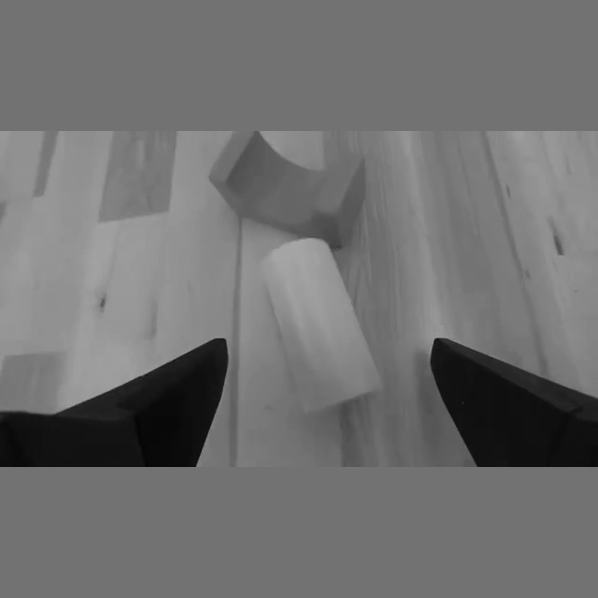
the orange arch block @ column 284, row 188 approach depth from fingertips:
46 mm
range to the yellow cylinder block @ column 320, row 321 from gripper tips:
14 mm
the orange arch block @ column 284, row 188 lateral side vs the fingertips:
left
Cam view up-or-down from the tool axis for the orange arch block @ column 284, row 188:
up
